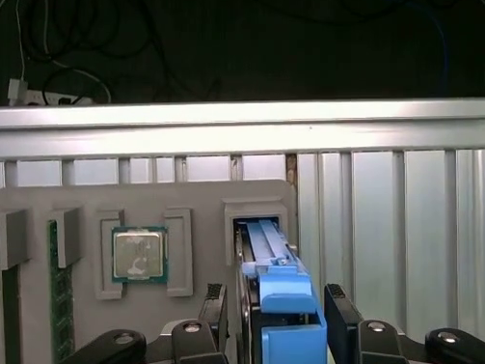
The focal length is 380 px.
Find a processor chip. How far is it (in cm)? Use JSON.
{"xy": [140, 254], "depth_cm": 25.2}
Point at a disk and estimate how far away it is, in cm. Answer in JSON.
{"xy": [289, 341], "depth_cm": 11.7}
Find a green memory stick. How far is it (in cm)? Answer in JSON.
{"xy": [59, 294], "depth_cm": 24.3}
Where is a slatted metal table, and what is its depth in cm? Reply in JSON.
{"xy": [432, 207], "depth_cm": 28.3}
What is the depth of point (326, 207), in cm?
27.9
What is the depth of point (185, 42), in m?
1.093
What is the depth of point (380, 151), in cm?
28.2
